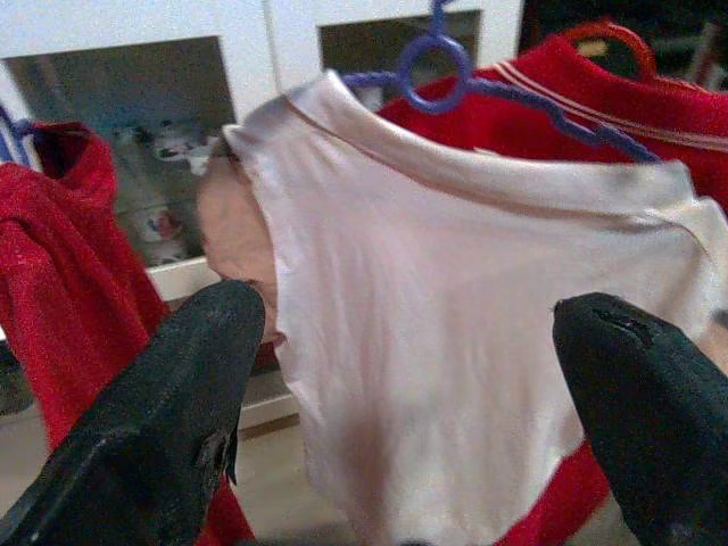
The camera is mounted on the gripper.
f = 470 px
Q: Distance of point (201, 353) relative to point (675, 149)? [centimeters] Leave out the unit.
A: 32.2
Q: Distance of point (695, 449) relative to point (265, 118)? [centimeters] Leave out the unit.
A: 30.5
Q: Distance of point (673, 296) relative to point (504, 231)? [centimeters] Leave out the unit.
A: 10.0
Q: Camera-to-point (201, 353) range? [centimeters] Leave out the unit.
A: 7.1
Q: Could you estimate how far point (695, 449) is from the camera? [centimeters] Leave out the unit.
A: 6.1
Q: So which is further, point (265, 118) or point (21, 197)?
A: point (265, 118)
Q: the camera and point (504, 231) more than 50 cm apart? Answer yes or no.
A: no
